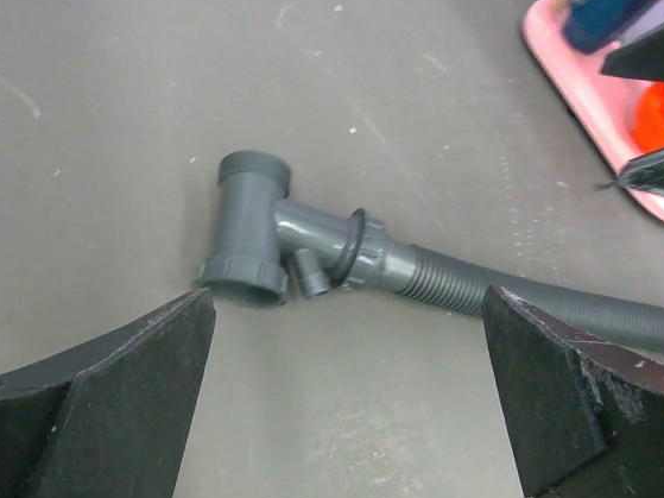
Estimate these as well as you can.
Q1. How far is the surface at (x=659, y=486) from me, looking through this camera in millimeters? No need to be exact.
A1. 64 millimetres.

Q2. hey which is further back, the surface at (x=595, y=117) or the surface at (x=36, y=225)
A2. The surface at (x=595, y=117).

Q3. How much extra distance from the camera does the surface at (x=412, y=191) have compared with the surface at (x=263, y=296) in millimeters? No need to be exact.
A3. 109 millimetres.

